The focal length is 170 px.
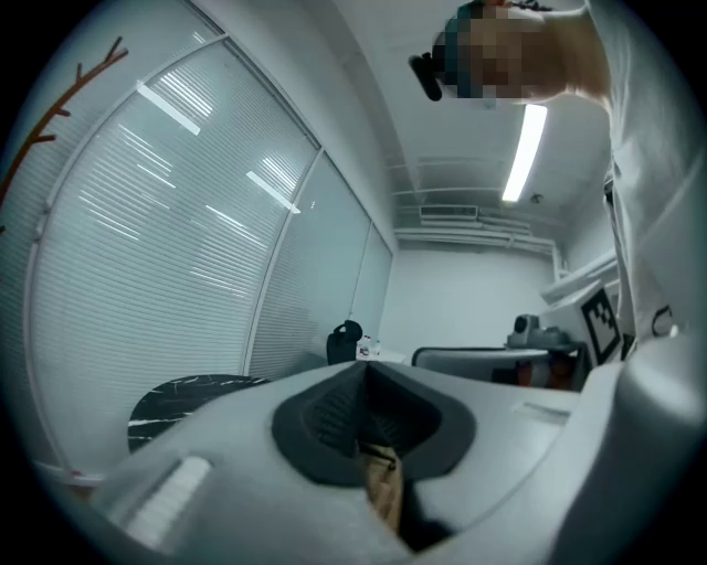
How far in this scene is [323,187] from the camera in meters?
1.201

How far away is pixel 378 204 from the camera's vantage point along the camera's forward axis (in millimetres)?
2086

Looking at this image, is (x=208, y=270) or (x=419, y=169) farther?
(x=419, y=169)

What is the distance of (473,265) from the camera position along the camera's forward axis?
2.380 metres

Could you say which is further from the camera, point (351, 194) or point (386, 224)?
point (386, 224)

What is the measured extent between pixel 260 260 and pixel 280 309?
1.075 ft

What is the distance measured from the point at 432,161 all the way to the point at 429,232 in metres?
1.046

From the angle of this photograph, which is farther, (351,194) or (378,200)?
(378,200)

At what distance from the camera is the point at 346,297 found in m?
1.662

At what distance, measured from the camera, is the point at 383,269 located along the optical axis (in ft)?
8.338

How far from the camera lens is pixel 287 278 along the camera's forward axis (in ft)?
3.339

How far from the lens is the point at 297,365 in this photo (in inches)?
44.83

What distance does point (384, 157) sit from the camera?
2.132 metres

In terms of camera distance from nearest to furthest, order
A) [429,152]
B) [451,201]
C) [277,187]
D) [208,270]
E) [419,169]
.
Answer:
[208,270] → [277,187] → [429,152] → [419,169] → [451,201]

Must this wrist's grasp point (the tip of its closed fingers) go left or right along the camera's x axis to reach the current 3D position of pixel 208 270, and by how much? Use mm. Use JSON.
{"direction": "left", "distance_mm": 674}

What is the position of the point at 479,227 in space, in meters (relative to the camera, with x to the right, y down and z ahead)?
(1.784, -0.776, 2.035)

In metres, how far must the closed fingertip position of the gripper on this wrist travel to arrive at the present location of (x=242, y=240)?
0.896

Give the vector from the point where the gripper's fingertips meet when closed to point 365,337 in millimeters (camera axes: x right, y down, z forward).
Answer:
(73, 494, 1466)

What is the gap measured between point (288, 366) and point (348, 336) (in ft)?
1.602

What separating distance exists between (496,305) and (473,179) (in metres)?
1.887

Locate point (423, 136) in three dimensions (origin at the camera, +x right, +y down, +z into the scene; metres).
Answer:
(0.812, -1.768, 1.564)

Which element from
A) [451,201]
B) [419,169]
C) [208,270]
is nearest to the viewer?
[208,270]

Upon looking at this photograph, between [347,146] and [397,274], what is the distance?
2.058 meters

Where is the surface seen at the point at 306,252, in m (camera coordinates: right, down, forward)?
(-0.354, -0.205, 1.136)

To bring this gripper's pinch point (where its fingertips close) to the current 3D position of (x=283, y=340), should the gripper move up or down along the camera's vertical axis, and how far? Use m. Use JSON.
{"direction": "down", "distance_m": 0.339}

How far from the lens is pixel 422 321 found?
2.428m

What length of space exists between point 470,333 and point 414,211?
2186mm
